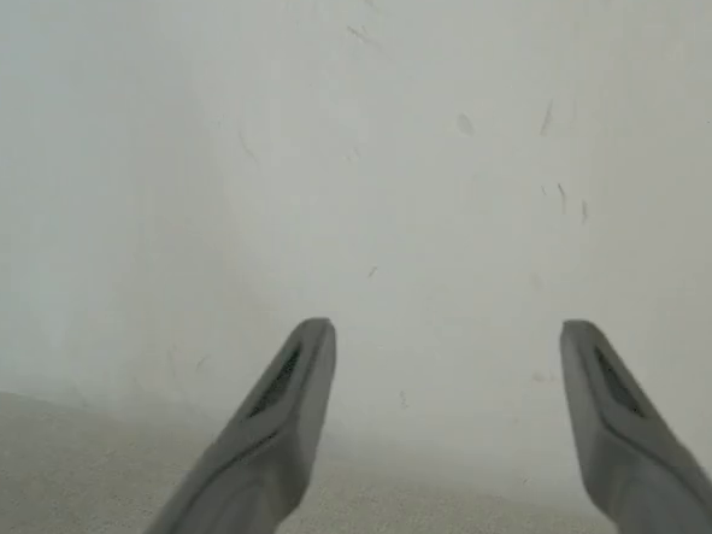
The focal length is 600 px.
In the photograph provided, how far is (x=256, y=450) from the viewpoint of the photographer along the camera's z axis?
0.085 m

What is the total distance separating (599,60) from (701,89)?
0.234 feet

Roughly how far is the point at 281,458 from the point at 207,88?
499 millimetres

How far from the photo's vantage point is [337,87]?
1.583ft

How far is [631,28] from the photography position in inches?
14.79

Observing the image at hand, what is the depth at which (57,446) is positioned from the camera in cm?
50.5

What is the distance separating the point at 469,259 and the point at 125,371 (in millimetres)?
420

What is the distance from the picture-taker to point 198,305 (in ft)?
2.033

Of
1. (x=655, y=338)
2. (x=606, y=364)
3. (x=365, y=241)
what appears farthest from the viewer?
(x=365, y=241)

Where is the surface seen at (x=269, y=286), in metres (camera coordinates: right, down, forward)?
(-0.080, 0.018, 0.574)

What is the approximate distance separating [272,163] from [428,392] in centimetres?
24.4

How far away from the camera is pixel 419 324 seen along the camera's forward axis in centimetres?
51.7

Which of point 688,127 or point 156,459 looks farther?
point 156,459

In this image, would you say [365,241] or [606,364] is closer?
[606,364]

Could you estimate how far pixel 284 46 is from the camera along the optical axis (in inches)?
19.37

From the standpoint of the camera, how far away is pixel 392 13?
446 mm

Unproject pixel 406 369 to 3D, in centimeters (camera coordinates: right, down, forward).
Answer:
(4.5, 9.2, 53.7)

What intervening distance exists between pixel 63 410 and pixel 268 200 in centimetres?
26.1

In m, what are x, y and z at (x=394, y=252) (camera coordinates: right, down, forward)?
(0.032, -0.012, 0.506)

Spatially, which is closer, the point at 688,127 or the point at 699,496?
the point at 699,496

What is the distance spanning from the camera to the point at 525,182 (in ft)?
1.438

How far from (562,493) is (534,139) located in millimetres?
309

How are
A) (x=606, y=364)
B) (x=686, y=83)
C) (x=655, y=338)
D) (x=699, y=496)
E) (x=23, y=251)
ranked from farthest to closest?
(x=23, y=251), (x=655, y=338), (x=686, y=83), (x=606, y=364), (x=699, y=496)
